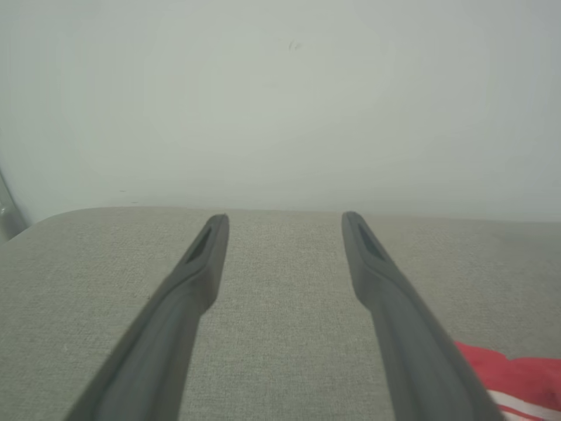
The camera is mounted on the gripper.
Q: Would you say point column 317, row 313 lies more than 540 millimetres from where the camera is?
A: No.
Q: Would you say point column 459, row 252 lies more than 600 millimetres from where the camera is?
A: No.
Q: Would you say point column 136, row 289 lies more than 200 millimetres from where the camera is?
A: Yes.
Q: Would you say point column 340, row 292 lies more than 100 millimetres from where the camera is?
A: Yes.
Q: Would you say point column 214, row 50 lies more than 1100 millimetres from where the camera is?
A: No.
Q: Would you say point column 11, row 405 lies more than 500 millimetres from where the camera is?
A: No.
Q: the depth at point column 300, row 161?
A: 621 millimetres, roughly.
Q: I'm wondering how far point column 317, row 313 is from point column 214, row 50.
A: approx 490 millimetres
